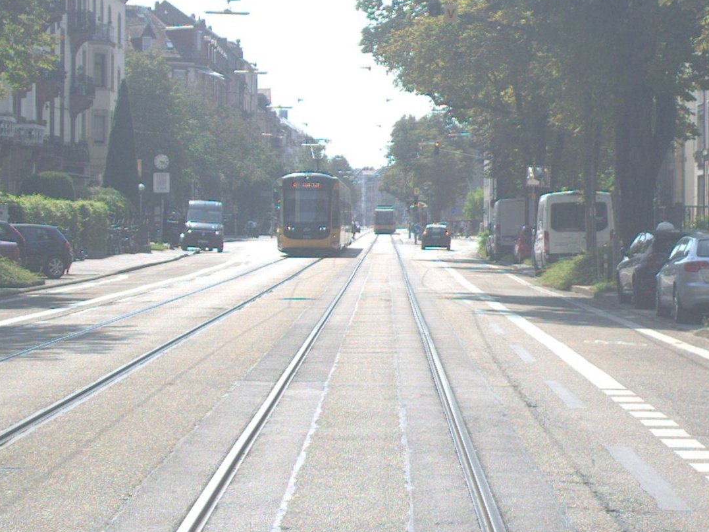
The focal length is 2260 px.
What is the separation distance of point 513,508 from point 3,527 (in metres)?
2.67

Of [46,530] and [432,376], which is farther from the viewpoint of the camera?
[432,376]

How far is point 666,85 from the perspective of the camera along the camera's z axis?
47810 mm

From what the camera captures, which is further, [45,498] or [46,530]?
[45,498]

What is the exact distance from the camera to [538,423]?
1650cm

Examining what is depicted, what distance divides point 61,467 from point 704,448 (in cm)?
438

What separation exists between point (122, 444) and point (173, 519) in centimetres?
364

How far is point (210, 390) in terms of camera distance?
19.2 metres

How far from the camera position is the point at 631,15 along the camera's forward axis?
156ft

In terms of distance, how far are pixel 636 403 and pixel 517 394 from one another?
1120mm

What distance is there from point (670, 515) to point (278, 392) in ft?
25.6

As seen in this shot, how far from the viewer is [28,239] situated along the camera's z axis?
53631mm

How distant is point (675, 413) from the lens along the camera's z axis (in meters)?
17.7

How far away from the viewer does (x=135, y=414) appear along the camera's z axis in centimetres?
1690

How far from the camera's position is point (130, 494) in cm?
1206

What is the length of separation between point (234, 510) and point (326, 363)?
11.8 metres

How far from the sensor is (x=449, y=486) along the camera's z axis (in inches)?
497

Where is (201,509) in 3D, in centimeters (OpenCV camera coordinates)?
(-78, 124, 1156)

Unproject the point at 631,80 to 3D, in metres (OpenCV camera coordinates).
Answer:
(6.08, -4.04, 49.37)

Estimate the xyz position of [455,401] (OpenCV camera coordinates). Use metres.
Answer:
(0.83, 1.10, 18.43)

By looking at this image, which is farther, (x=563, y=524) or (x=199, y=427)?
(x=199, y=427)

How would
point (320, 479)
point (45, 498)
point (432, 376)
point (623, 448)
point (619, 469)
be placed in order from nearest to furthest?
point (45, 498)
point (320, 479)
point (619, 469)
point (623, 448)
point (432, 376)

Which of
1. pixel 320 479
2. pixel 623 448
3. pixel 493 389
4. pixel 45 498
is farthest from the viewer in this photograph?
pixel 493 389
